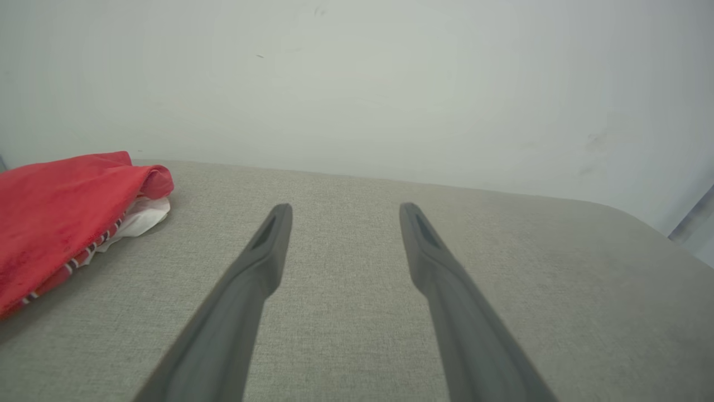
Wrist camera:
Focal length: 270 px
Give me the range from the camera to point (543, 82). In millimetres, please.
It's about 591 millimetres away.
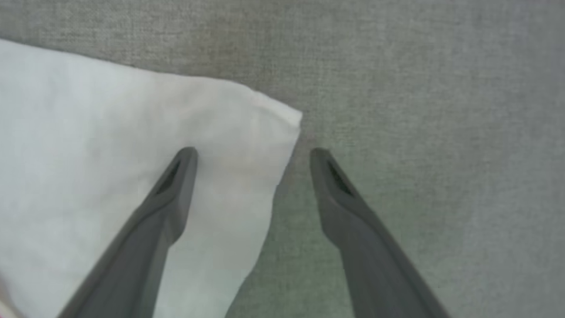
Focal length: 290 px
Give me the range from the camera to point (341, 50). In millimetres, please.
It's about 111 millimetres away.
